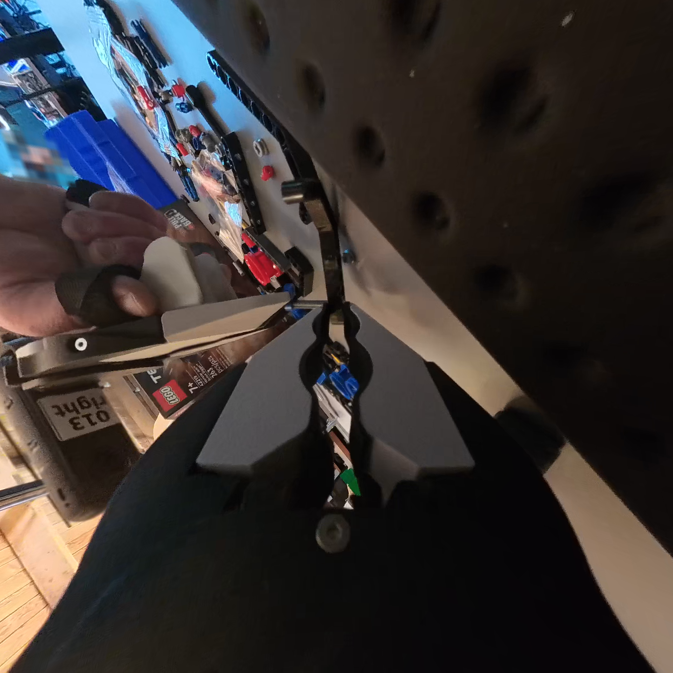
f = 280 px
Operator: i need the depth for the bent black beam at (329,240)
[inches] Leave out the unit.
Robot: 5.1
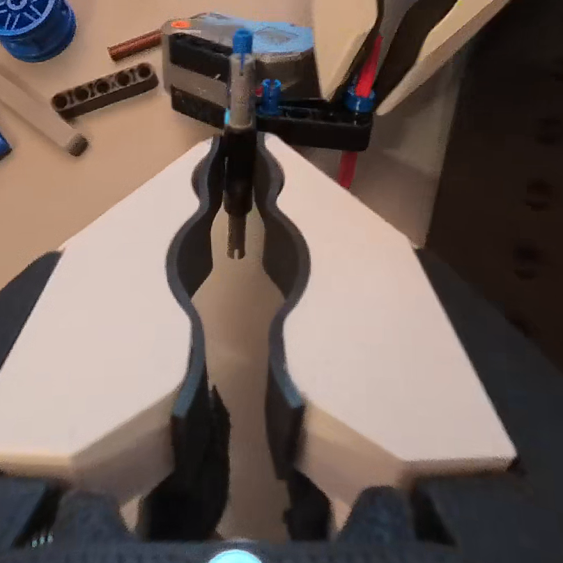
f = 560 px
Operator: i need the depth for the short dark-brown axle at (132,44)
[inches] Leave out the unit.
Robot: 7.7
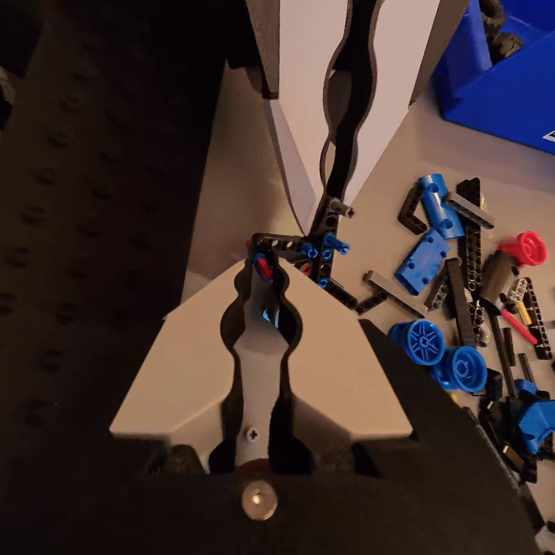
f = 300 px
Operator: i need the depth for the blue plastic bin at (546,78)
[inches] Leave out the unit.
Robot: 9.9
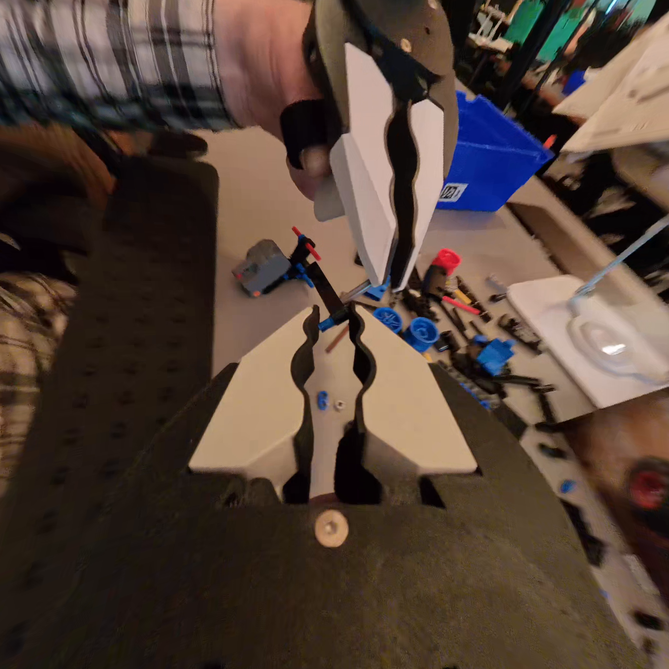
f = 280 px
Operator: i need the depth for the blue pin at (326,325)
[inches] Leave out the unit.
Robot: 5.8
